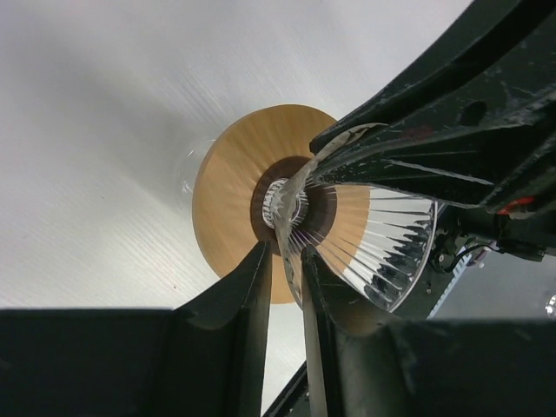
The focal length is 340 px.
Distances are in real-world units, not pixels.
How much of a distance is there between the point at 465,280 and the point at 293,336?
1.098 ft

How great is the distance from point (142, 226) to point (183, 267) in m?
0.055

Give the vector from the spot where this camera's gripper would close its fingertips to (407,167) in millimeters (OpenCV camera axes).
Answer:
(56, -38, 4)

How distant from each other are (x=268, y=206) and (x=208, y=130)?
0.153 meters

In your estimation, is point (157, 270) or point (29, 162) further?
point (157, 270)

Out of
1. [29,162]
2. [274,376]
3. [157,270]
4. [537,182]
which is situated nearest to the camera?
[537,182]

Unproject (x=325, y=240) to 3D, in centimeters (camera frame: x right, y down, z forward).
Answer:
(2.6, 1.9, 20.6)

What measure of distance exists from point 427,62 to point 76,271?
28.9 cm

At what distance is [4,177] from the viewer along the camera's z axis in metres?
0.243

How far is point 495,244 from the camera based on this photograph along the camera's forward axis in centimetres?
46.3

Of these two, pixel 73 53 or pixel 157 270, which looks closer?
pixel 73 53

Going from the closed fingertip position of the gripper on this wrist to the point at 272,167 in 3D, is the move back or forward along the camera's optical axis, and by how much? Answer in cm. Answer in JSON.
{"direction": "forward", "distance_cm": 4.1}

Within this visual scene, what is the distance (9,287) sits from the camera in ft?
0.834

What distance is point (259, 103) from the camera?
0.334m

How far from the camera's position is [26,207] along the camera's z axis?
0.826ft

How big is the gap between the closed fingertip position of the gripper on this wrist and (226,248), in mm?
46

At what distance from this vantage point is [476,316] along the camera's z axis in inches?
23.17

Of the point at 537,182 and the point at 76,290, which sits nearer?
the point at 537,182

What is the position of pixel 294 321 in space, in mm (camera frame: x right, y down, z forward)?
(15, 132, 398)

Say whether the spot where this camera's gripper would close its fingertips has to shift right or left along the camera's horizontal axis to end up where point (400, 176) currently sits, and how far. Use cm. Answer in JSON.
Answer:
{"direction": "right", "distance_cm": 5.6}

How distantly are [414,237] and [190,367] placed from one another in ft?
0.611

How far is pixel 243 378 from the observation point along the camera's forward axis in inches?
2.36

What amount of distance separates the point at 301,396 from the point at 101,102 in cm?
39.2

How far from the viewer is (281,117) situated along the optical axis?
0.619ft

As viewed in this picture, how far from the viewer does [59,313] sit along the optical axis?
35 millimetres

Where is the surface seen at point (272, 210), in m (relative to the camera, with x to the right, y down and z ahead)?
(-0.006, 0.001, 0.186)

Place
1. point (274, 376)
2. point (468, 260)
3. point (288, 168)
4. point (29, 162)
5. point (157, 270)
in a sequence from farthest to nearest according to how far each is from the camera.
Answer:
1. point (468, 260)
2. point (274, 376)
3. point (157, 270)
4. point (29, 162)
5. point (288, 168)
